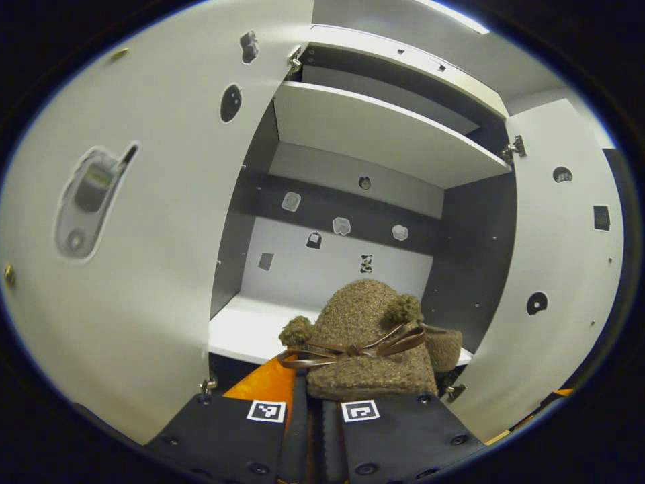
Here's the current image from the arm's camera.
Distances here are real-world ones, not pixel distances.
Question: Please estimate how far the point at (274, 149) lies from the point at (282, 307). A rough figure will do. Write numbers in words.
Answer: Forty-three centimetres

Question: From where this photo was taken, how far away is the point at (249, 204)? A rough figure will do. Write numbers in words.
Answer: Forty-two centimetres

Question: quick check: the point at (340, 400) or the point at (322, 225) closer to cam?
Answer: The point at (340, 400)

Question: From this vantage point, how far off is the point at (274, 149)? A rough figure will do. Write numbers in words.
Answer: Forty-seven centimetres

